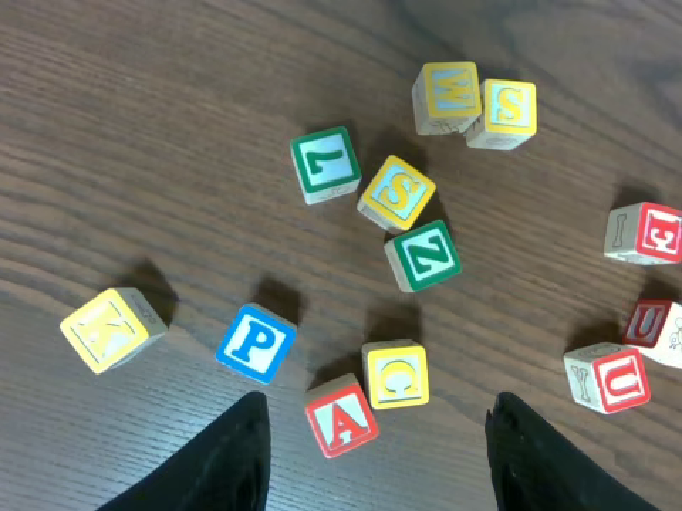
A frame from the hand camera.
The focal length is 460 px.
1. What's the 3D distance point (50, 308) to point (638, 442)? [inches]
13.6
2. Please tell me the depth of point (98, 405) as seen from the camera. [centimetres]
25.1
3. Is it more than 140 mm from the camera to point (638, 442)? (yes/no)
yes
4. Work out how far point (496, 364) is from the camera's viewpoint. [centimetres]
26.6
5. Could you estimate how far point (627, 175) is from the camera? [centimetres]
28.0
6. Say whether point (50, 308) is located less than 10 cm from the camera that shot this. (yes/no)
no
